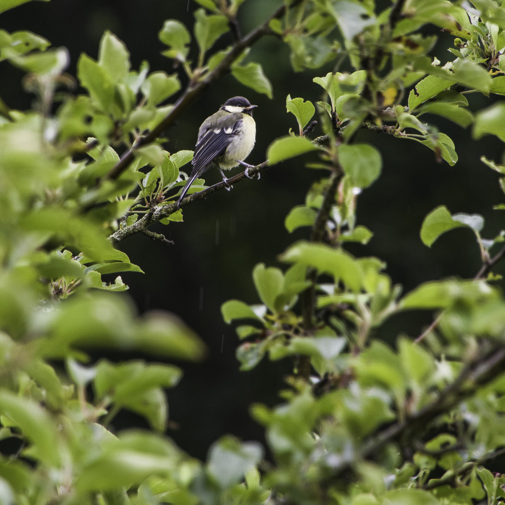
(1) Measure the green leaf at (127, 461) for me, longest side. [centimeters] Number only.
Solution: 6.2
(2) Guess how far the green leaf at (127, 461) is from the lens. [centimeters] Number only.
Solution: 57.4
